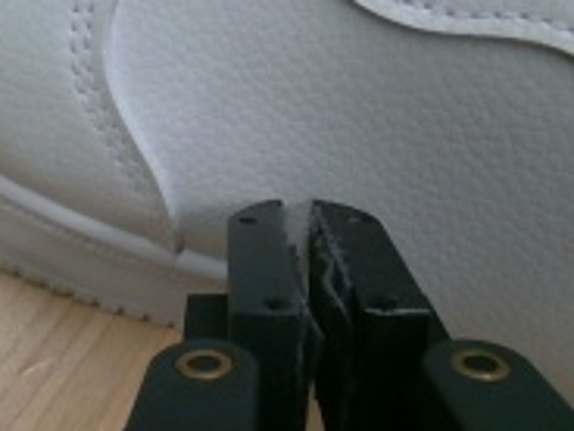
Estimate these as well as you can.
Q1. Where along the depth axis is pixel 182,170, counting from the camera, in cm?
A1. 10.1 centimetres

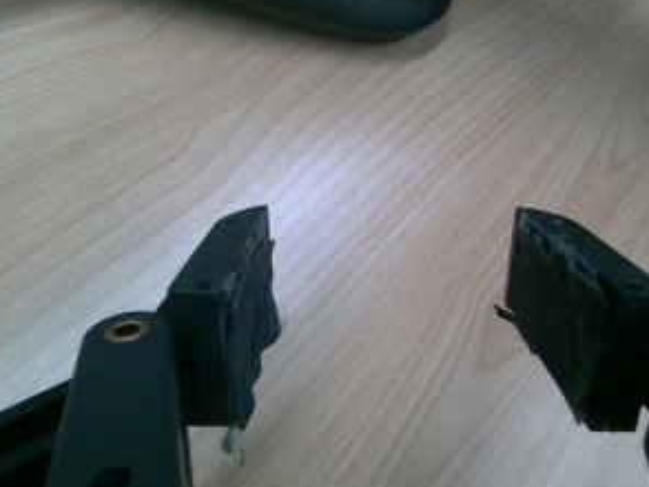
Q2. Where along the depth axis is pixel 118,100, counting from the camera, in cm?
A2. 17.6 centimetres

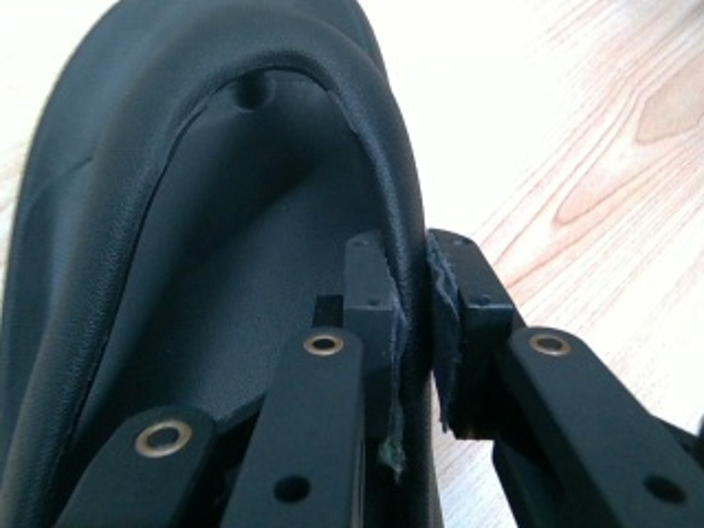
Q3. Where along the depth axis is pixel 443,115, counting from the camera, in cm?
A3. 18.9 centimetres

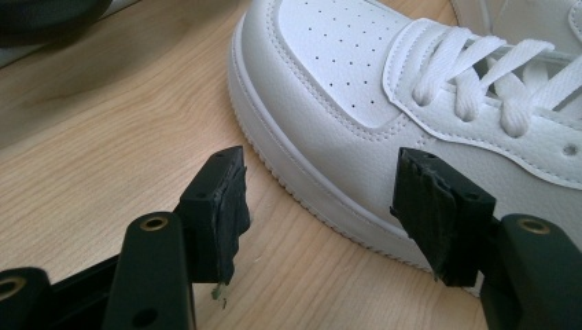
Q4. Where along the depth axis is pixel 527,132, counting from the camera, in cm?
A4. 10.1 centimetres

